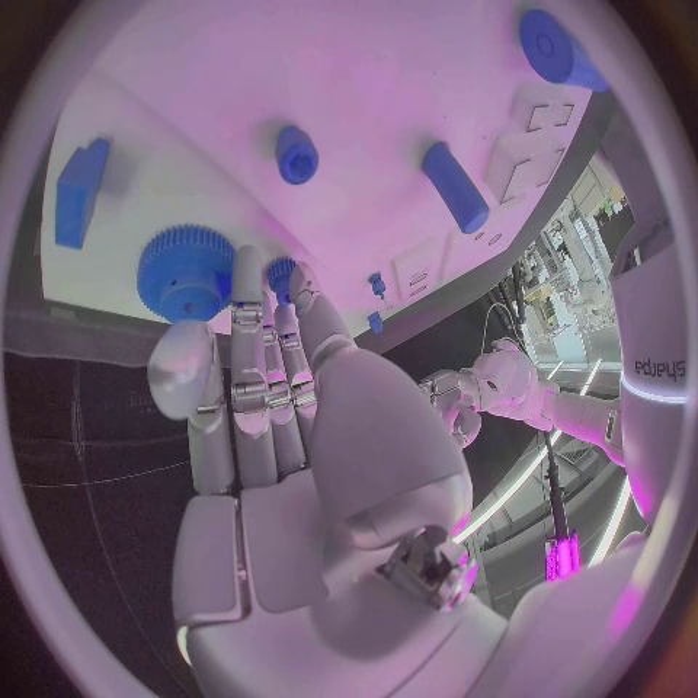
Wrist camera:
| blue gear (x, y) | x=185, y=269 |
